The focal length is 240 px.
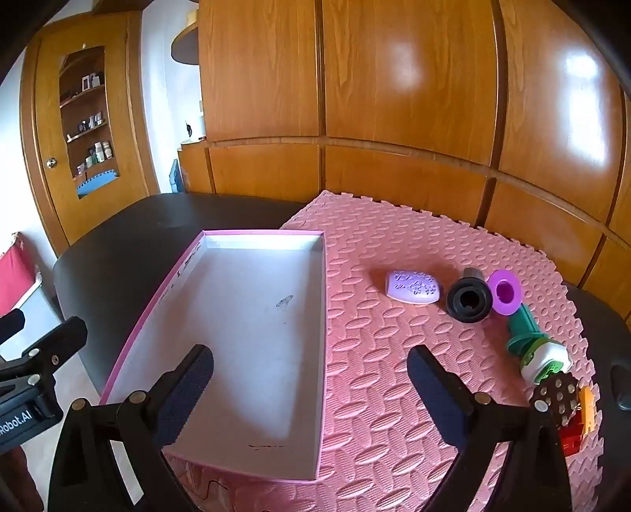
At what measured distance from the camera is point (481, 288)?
0.220 m

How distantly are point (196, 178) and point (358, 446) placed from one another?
86.1 centimetres

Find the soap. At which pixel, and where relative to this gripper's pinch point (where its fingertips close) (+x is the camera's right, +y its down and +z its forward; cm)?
(411, 286), offset (11.4, -2.3, 12.9)

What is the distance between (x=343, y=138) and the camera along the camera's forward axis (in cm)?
46.8

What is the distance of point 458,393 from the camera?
66 mm

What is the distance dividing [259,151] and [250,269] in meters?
0.411

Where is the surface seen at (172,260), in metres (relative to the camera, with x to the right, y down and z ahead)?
(-0.255, -0.025, 0.395)

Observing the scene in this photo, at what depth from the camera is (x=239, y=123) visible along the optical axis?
0.533m

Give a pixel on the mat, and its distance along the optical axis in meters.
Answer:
(394, 374), 0.201 meters

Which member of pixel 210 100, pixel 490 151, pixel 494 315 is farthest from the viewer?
pixel 210 100

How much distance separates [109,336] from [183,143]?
0.785 metres

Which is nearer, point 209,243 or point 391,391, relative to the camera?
point 391,391

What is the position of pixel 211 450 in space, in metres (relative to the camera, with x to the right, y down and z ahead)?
(-0.076, 0.136, 0.139)

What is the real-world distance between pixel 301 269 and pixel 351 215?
19.0 cm

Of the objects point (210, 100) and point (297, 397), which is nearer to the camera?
point (297, 397)

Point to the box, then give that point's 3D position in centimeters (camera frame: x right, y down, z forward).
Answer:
(252, 334), at (-5.7, 6.0, 23.2)

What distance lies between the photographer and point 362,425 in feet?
0.540

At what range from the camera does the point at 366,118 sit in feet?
1.359

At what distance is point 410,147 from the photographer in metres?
0.415

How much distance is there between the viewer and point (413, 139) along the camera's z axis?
400mm
